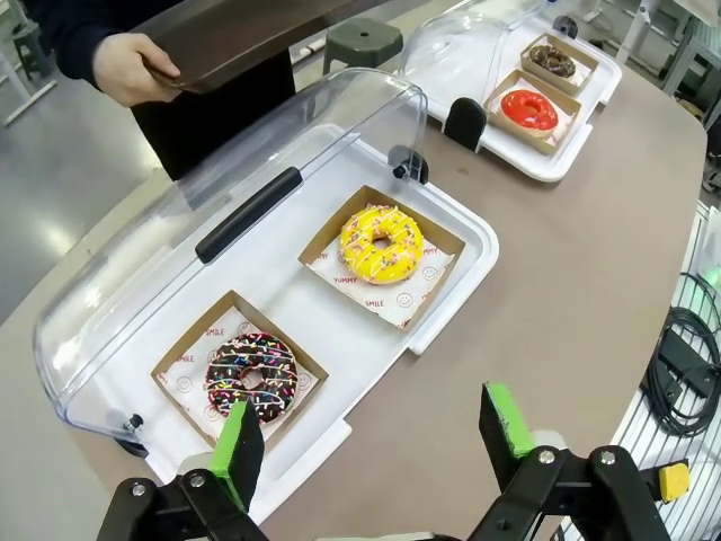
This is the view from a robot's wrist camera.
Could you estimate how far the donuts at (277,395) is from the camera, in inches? Around 14.5 in.
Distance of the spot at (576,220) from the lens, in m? The depth is 0.508 m.
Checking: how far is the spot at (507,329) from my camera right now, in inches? It's about 17.4 in away.
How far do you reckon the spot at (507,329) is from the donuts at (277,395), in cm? Somewhere around 26.2 cm.
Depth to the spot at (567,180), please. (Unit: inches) Close to 21.2 in.
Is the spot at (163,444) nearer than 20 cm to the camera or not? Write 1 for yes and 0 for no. 0
